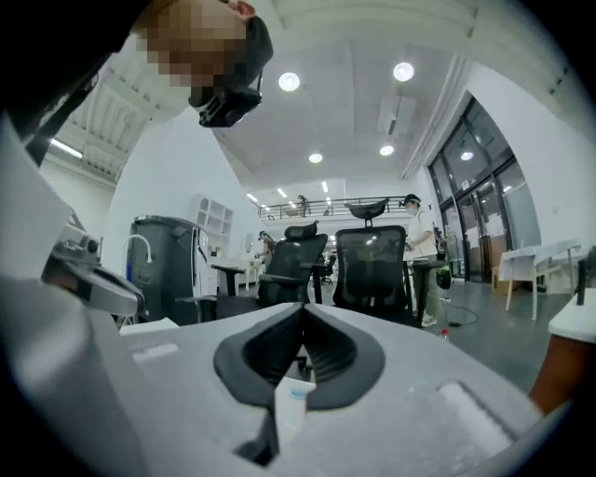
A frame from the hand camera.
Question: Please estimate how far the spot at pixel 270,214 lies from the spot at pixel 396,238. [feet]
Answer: approx. 22.9 feet

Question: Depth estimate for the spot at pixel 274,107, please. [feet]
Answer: approx. 11.9 feet

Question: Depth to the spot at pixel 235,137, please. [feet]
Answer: approx. 15.5 feet

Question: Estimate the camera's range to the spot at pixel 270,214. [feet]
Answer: approx. 24.2 feet

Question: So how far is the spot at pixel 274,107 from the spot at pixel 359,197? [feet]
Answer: approx. 15.9 feet

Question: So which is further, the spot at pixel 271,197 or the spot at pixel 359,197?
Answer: the spot at pixel 271,197

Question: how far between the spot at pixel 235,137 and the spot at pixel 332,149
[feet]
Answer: approx. 13.4 feet

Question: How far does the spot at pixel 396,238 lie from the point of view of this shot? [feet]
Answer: approx. 2.9 feet

